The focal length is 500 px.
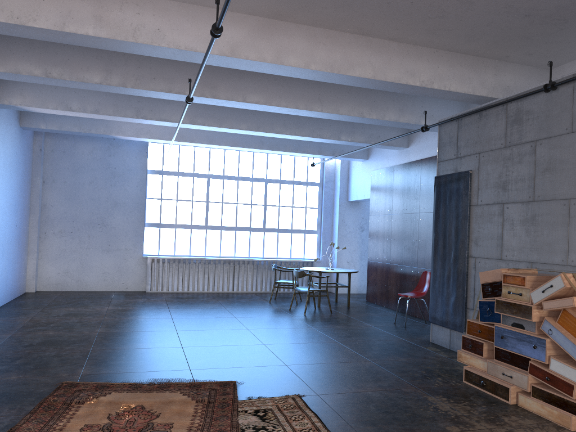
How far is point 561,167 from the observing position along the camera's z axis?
210 inches

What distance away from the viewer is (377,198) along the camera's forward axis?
11.7 m

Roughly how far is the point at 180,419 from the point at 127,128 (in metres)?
8.05

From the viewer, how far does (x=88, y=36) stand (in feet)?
16.6

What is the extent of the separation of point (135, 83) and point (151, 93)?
0.85 feet

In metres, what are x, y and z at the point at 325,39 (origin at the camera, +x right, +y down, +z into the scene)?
(0.19, -2.20, 5.85)

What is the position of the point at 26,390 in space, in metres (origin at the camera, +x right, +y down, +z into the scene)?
(-2.60, 1.51, 4.59)

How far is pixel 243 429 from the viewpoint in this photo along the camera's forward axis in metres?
3.85

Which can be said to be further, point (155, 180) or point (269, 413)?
point (155, 180)

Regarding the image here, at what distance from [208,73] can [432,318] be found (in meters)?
4.89

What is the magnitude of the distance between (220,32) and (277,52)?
5.04ft

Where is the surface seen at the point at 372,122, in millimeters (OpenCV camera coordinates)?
(1057, -1745, 8315)

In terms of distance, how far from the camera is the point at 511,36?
19.2 feet

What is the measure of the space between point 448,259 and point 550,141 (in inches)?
89.7

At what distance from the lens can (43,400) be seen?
14.0 ft

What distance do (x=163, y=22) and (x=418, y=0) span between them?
2.66 metres

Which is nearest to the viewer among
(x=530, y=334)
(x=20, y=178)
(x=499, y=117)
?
(x=530, y=334)

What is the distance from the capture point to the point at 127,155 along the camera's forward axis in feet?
39.6

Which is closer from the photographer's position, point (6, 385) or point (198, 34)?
point (6, 385)

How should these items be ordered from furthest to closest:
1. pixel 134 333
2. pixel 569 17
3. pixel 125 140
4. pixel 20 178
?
pixel 125 140, pixel 20 178, pixel 134 333, pixel 569 17

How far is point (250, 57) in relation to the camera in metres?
5.56

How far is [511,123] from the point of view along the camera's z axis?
609cm
